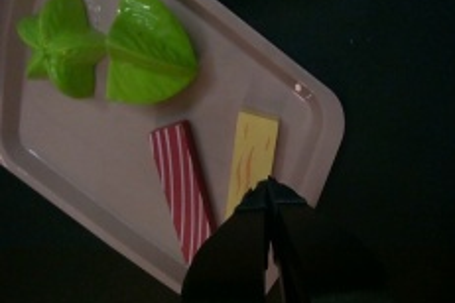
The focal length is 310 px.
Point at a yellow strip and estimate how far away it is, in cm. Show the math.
Position in the image: (253, 154)
Edge pixels: (231, 164), (272, 170)
Size in pixels = √((272 − 231)² + (170 − 164)²) = 41 px
Actual size ≈ 2.6 cm
Depth = focal length × actual size / size in pixels = 310 × 2.6 / 41 = 19.7 cm
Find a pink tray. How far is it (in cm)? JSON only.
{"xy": [79, 144], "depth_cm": 21.9}
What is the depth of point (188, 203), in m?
0.205
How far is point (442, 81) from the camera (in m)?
0.176
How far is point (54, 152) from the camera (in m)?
0.223
